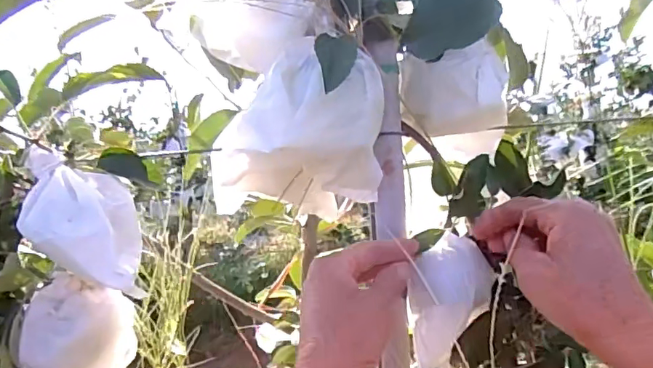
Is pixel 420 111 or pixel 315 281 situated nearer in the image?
pixel 315 281

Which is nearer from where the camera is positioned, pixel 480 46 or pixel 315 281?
pixel 315 281

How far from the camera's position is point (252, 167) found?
38.7 centimetres

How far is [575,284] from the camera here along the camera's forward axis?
11.64 inches

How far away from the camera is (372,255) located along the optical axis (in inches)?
14.14

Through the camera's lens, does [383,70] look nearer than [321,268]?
No

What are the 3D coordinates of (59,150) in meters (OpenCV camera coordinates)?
(-0.202, -0.025, 0.393)

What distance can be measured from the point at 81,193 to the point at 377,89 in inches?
8.67

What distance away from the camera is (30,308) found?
0.389 m

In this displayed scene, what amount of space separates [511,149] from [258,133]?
0.841 feet

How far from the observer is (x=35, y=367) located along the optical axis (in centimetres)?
38.0

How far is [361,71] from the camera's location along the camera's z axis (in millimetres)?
357

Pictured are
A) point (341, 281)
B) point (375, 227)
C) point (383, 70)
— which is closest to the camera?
point (341, 281)

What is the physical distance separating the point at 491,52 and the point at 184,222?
32.7 centimetres

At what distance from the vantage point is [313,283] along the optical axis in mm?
333

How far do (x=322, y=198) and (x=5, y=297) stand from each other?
27.0 cm

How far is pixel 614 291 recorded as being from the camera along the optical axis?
0.287 m

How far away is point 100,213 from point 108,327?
12.4cm

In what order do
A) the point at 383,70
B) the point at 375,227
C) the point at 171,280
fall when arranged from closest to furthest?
the point at 383,70 → the point at 375,227 → the point at 171,280

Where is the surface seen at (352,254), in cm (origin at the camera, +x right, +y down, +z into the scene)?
(1.7, 4.7, 34.8)

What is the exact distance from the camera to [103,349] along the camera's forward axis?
436 millimetres

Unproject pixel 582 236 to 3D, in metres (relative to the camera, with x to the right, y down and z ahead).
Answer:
(0.152, 0.031, 0.308)

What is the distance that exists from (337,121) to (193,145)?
14.0 cm
